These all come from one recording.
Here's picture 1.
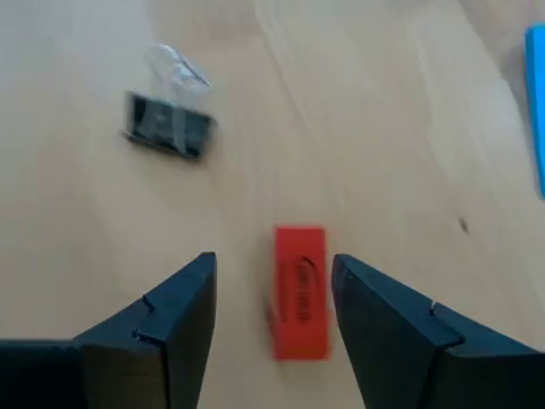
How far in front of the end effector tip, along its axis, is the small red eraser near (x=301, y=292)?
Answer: 15 millimeters
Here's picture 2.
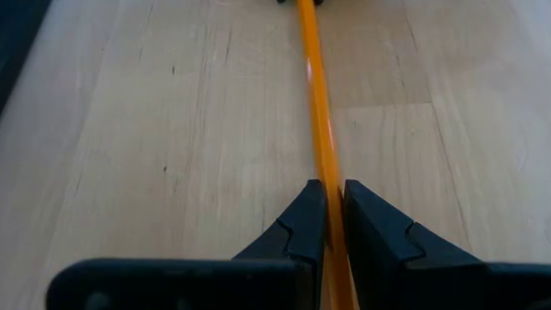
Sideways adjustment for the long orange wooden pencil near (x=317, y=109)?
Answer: Left 3 millimeters
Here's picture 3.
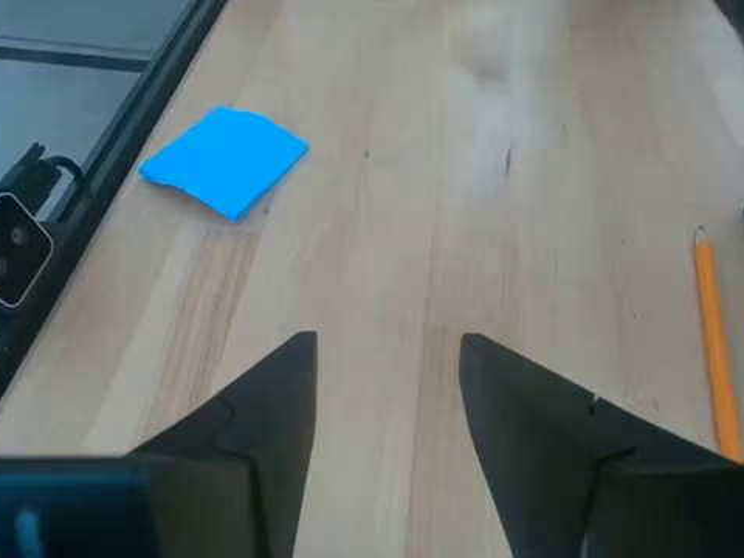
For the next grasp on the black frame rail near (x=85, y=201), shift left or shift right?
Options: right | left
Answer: left
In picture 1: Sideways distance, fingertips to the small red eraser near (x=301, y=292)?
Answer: Right 12 millimeters
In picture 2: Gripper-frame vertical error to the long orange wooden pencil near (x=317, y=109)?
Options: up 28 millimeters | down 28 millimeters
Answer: up 28 millimeters
